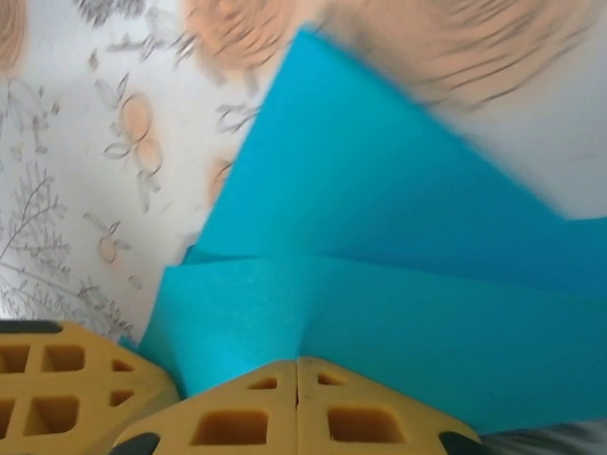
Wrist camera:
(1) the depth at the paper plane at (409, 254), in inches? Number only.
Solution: 2.9
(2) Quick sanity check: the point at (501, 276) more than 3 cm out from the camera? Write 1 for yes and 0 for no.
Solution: 1
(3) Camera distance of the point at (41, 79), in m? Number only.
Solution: 0.133
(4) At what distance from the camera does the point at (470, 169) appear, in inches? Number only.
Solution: 2.6
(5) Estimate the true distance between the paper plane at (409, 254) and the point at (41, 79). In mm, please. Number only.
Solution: 124
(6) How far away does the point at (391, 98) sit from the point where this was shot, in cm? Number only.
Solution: 7.0
